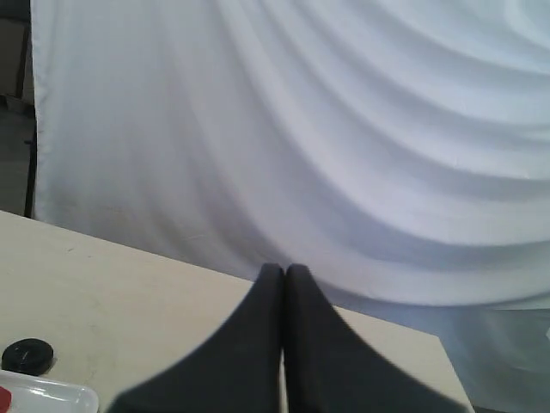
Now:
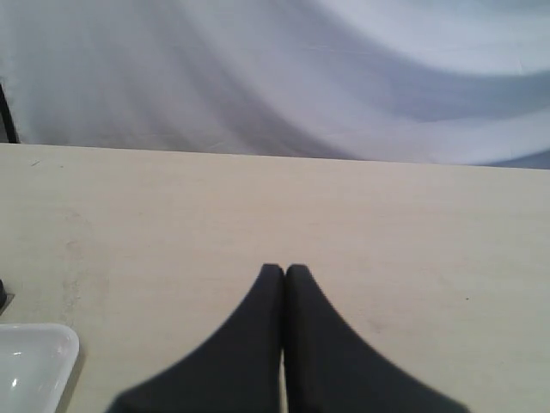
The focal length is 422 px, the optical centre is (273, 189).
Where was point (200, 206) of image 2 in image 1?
[183, 312]
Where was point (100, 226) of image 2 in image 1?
[113, 316]
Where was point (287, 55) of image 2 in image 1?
[272, 185]
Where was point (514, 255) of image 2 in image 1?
hidden
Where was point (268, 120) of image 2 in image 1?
[246, 229]
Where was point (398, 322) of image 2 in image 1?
out of view
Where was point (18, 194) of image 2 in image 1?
[58, 275]
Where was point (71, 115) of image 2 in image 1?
[88, 189]
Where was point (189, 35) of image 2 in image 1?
[201, 154]
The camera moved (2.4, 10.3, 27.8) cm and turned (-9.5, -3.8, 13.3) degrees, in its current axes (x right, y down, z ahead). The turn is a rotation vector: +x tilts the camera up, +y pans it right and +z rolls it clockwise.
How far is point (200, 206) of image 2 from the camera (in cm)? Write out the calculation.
Same point in image 1: (183, 312)
Lens distortion: small
Without the rotation = (183, 312) rotated by (9.5, 3.8, -13.3) degrees = (236, 252)
Disparity in y = 252 - 206 = 46 px
Pixels from centre = 252 - 189 = 63 px
Depth = (focal length * move down - pixels from centre * move ahead) / disparity = (422 * 10.3 - 63 * 27.8) / 46 = (4346.6 - 1751.4) / 46 = 2595.2 / 46 = 56.4 cm
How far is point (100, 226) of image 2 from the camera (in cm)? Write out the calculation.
Same point in image 1: (113, 316)
Lens distortion: small
Without the rotation = (113, 316) rotated by (9.5, 3.8, -13.3) degrees = (173, 269)
Disparity in x = 173 - 100 = 73 px
Pixels from centre = 173 - 273 = -100 px
Depth = (focal length * move right - pixels from centre * move ahead) / disparity = (422 * 2.4 - (-100) * 27.8) / 73 = (1012.8 - (-2780)) / 73 = 3792.8 / 73 = 52.0 cm
